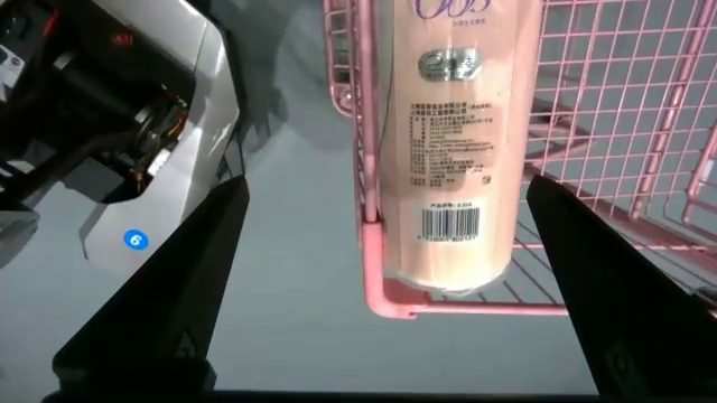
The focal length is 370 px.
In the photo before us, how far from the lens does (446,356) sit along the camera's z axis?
1294 millimetres

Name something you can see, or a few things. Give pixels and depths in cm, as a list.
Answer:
- pink pack (455,133): 17.2 cm

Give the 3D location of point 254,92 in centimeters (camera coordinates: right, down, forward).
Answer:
(-23.3, -25.2, 84.1)

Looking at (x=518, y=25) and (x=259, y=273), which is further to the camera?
(x=259, y=273)

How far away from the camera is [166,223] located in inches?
29.44

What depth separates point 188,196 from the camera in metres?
0.726

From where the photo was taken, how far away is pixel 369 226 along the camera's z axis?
0.227 metres

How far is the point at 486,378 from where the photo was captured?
1368mm

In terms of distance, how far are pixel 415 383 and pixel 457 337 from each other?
0.281 meters

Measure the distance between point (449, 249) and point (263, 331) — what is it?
1.139 metres

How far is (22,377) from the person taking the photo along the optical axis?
1.291 metres

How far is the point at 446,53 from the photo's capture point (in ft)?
0.515

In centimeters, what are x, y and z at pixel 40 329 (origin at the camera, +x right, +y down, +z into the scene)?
(-100.7, 40.7, 116.9)

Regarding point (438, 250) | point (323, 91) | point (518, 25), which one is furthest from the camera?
point (323, 91)

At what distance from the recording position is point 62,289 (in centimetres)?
108.4

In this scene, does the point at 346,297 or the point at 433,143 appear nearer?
the point at 433,143

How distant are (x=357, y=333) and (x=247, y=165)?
0.671 meters

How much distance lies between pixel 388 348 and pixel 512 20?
1258 millimetres
